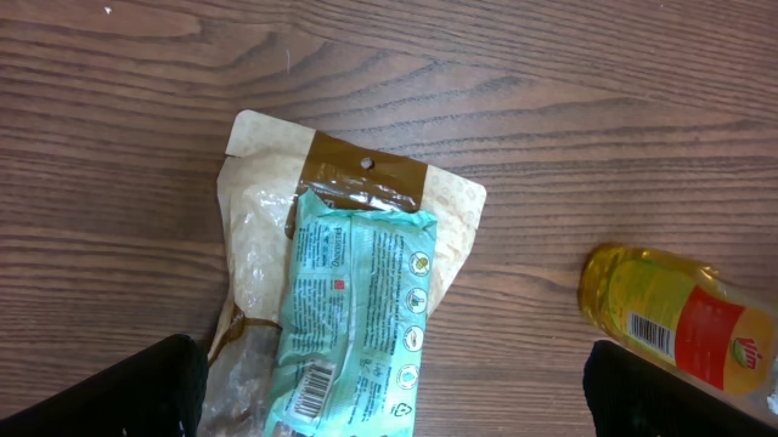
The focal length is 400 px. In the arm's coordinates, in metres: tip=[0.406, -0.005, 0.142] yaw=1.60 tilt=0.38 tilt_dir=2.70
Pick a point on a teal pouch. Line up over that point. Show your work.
Teal pouch: at (355, 301)
Spot straight below the gripper: (350, 260)
Error right in the image ≈ 0.002 m
Error up in the image ≈ -0.020 m
Image right, in the arm's axes = (cos(yaw), sin(yaw)) = (cos(1.60), sin(1.60)) = (-0.029, 1.000)
Image up, in the arm's axes = (-sin(yaw), cos(yaw)) = (-1.000, -0.029)
Move = error right × image right + error up × image up = 0.002 × (-0.029, 1.000) + (-0.020) × (-1.000, -0.029) = (0.020, 0.003) m
New position = tip + move = (0.406, -0.005) + (0.020, 0.003) = (0.426, -0.002) m
Distance to move = √(0.020² + 0.003²) = 0.02022 m
Lined up before moving (within 0.02 m)? 0.02022 ≥ 0.02, so no
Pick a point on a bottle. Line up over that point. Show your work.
Bottle: at (693, 322)
Spot straight below the gripper: (350, 260)
Error right in the image ≈ 0.170 m
Error up in the image ≈ -0.029 m
Image right, in the arm's axes = (cos(yaw), sin(yaw)) = (cos(1.60), sin(1.60)) = (-0.029, 1.000)
Image up, in the arm's axes = (-sin(yaw), cos(yaw)) = (-1.000, -0.029)
Move = error right × image right + error up × image up = 0.170 × (-0.029, 1.000) + (-0.029) × (-1.000, -0.029) = (0.024, 0.171) m
New position = tip + move = (0.406, -0.005) + (0.024, 0.171) = (0.430, 0.166) m
Distance to move = √(0.024² + 0.171²) = 0.173 m
Lined up before moving (within 0.02 m)? 0.173 ≥ 0.02, so no
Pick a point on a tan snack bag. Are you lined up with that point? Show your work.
Tan snack bag: at (287, 159)
Spot straight below the gripper: (350, 260)
Error right in the image ≈ -0.032 m
Error up in the image ≈ 0.051 m
Image right, in the arm's axes = (cos(yaw), sin(yaw)) = (cos(1.60), sin(1.60)) = (-0.029, 1.000)
Image up, in the arm's axes = (-sin(yaw), cos(yaw)) = (-1.000, -0.029)
Move = error right × image right + error up × image up = -0.032 × (-0.029, 1.000) + 0.051 × (-1.000, -0.029) = (-0.050, -0.033) m
New position = tip + move = (0.406, -0.005) + (-0.050, -0.033) = (0.356, -0.038) m
Distance to move = √((-0.050)² + (-0.033)²) = 0.060 m
Lined up (within 0.02 m)? 0.060 ≥ 0.02, so no
